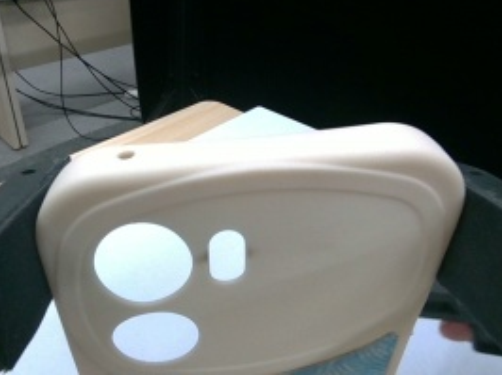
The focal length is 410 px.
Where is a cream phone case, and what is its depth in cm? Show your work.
Location: (204, 257)
Edges: (40, 249), (444, 249)
Size in pixels = 444 - 40 = 404 px
True size ~ 8.2 cm
Distance from the camera = focal length * true size / size in pixels = 410 * 8.2 / 404 = 8.3 cm
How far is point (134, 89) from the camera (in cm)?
210.2
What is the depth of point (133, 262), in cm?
33.6
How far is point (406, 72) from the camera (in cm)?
91.2
